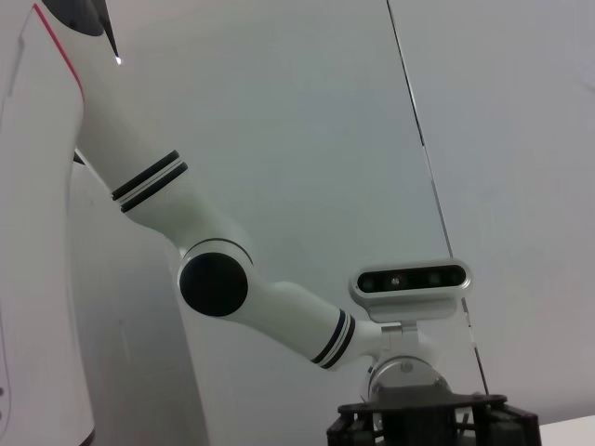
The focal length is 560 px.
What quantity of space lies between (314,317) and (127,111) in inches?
9.22

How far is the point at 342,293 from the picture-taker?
2.629 feet

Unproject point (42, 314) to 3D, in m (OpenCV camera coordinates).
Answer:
(-0.132, 0.045, 0.287)

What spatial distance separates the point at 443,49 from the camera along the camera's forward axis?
78.9 cm

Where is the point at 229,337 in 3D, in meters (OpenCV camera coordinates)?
(-0.107, 0.163, 0.814)

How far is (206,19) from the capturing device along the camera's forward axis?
819 millimetres

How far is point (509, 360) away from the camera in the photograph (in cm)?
78.1

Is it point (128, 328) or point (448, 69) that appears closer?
point (448, 69)

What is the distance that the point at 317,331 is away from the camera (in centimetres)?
50.0

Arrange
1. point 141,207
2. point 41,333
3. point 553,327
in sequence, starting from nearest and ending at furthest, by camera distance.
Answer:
point 41,333, point 141,207, point 553,327

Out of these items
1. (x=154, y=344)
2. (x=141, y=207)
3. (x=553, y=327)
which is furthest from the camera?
(x=154, y=344)

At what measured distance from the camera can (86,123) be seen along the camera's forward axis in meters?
0.436

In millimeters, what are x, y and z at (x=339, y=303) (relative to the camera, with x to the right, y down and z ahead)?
(52, 112, 802)

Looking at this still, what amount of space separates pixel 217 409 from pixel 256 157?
367 millimetres

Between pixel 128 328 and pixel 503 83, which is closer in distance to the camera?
pixel 503 83

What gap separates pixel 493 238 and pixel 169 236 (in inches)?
18.78

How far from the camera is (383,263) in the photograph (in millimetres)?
796

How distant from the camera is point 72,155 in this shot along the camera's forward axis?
369 millimetres

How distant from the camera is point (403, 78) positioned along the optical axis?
794 millimetres

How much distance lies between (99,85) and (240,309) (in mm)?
213

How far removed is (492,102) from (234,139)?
0.364 metres

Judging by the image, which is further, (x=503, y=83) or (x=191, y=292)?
(x=503, y=83)

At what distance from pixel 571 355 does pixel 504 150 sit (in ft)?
0.960
